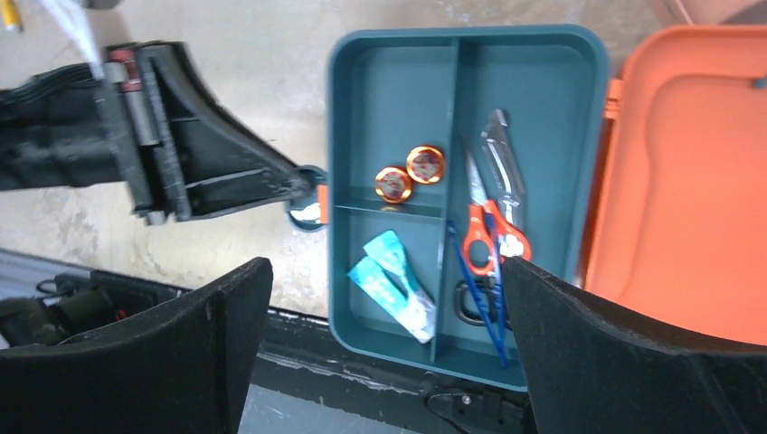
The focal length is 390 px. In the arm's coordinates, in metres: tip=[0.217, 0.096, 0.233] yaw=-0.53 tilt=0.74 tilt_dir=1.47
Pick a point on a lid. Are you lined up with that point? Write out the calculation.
Lid: at (677, 257)
Going straight down, the gripper lands at: (453, 207)
Error right in the image ≈ 0.135 m
Error up in the image ≈ -0.025 m
Image right, in the arm's axes = (cos(yaw), sin(yaw)) = (cos(-0.53), sin(-0.53)) = (0.863, -0.506)
Image up, in the arm's axes = (-sin(yaw), cos(yaw)) = (0.506, 0.863)
Move = error right × image right + error up × image up = 0.135 × (0.863, -0.506) + (-0.025) × (0.506, 0.863) = (0.104, -0.090) m
Target = tip + move = (0.217, 0.096) + (0.104, -0.090) = (0.321, 0.006) m
Distance to move = √(0.104² + (-0.090)²) = 0.138 m
Lined up (within 0.02 m)? 0.138 ≥ 0.02, so no
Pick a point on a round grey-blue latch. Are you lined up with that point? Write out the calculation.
Round grey-blue latch: at (302, 208)
Going straight down, the gripper lands at: (453, 207)
Error right in the image ≈ -0.108 m
Error up in the image ≈ -0.005 m
Image right, in the arm's axes = (cos(yaw), sin(yaw)) = (cos(-0.53), sin(-0.53)) = (0.863, -0.506)
Image up, in the arm's axes = (-sin(yaw), cos(yaw)) = (0.506, 0.863)
Move = error right × image right + error up × image up = -0.108 × (0.863, -0.506) + (-0.005) × (0.506, 0.863) = (-0.096, 0.050) m
Target = tip + move = (0.217, 0.096) + (-0.096, 0.050) = (0.121, 0.146) m
Distance to move = √((-0.096)² + 0.050²) = 0.108 m
Lined up (within 0.02 m)? 0.108 ≥ 0.02, so no
